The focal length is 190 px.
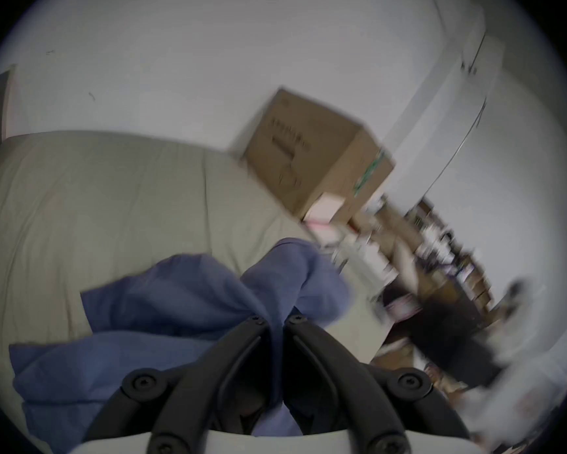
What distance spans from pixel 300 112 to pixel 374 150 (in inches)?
15.06

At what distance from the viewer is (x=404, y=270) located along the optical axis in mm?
945

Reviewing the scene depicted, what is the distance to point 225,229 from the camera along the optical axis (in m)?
0.526

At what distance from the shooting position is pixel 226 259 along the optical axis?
0.443m

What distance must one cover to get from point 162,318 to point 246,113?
1038 mm

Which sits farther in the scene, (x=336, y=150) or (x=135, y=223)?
(x=336, y=150)

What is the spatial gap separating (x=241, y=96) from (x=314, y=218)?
2.446 ft

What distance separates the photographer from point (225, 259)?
44.2cm

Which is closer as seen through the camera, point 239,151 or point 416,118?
point 239,151

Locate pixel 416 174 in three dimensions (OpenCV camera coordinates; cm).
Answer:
(191.4, -76.9, 218.8)

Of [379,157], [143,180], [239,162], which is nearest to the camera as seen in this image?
[143,180]

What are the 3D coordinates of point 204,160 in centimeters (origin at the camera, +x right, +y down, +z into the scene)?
(-37.1, -31.8, 79.9)

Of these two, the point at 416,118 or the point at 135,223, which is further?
the point at 416,118

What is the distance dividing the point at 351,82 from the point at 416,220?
2.177 meters

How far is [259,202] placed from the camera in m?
0.771

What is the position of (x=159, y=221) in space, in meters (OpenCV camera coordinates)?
(-0.313, -0.015, 0.403)

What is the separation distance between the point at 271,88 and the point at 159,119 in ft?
2.018

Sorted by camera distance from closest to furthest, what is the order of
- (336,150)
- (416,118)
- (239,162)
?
(336,150) < (239,162) < (416,118)

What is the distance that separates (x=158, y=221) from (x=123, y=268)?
163 mm

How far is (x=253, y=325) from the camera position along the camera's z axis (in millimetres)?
84

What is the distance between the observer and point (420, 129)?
1.667 m

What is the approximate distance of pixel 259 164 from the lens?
0.946 m

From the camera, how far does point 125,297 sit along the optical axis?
0.209 meters
